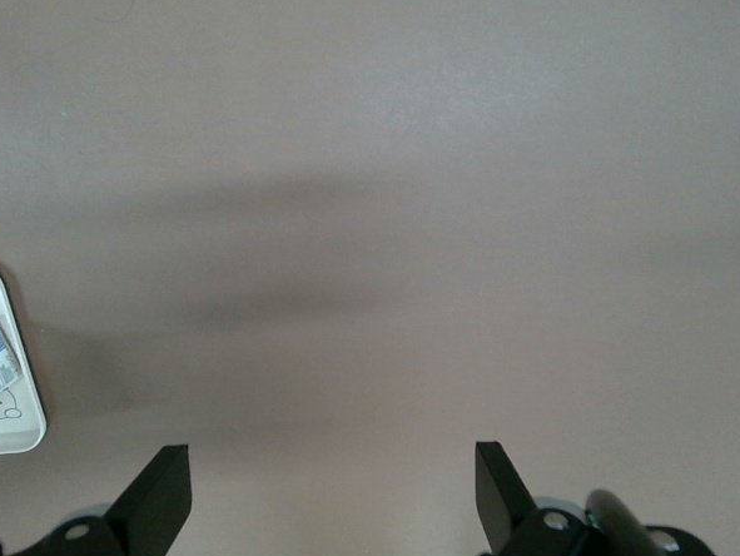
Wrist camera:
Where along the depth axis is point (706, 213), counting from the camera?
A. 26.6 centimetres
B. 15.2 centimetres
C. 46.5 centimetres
C

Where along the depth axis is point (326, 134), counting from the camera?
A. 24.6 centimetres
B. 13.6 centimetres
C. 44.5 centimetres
C

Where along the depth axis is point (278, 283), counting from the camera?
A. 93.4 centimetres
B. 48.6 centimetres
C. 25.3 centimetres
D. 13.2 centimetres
B

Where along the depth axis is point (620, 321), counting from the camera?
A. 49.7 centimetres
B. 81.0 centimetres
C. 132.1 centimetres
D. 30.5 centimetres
A

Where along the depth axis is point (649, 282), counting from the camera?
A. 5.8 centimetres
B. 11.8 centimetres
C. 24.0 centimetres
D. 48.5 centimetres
D

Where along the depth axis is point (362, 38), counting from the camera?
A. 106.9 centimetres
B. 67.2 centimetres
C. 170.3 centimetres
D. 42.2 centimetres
D

